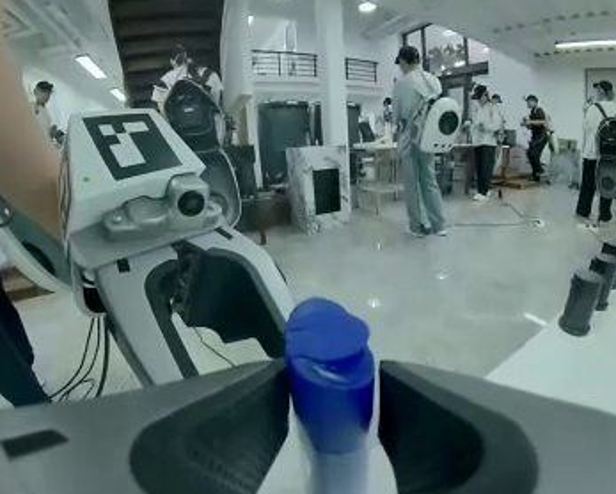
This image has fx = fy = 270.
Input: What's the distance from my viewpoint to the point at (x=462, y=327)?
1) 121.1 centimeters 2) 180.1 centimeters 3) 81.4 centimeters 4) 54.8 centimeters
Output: 1)
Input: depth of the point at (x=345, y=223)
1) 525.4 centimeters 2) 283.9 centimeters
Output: 2)
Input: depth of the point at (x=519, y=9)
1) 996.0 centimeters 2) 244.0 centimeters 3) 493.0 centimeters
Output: 2)
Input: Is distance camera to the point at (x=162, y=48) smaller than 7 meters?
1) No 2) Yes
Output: 2)
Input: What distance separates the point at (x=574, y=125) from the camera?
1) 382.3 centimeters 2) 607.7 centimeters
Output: 1)
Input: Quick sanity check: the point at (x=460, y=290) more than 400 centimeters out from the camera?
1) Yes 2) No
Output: 2)
